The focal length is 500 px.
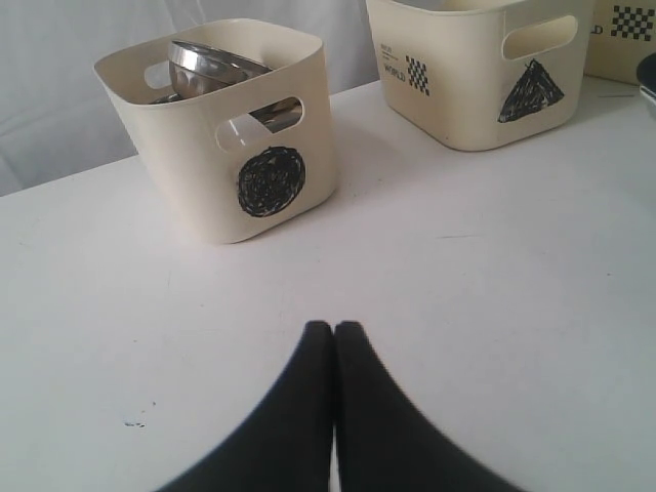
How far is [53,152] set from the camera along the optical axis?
0.706 m

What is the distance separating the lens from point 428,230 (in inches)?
16.91

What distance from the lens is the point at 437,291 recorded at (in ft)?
1.199

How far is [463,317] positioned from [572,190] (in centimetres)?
18.4

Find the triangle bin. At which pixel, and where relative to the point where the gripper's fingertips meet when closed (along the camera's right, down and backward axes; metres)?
(482, 62), offset (0.138, -0.177, -0.337)

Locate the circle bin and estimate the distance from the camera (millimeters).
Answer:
(228,127), 426 millimeters

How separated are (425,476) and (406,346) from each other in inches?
10.77

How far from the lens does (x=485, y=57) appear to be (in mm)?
454

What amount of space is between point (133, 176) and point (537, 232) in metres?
0.469

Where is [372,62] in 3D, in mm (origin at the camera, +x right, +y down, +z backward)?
(71, -253, -794)

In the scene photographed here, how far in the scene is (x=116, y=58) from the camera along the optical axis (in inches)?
19.98

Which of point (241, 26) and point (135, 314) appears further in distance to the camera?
point (241, 26)

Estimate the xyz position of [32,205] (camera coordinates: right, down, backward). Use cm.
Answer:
(-35.2, -2.1, -60.9)

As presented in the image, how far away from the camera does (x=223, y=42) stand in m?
0.567

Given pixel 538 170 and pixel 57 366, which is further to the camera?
pixel 538 170

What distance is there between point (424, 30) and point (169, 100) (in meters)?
0.260

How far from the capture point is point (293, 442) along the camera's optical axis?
0.229 feet

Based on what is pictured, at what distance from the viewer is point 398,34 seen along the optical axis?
0.537 meters

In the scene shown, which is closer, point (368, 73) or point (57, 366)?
point (57, 366)
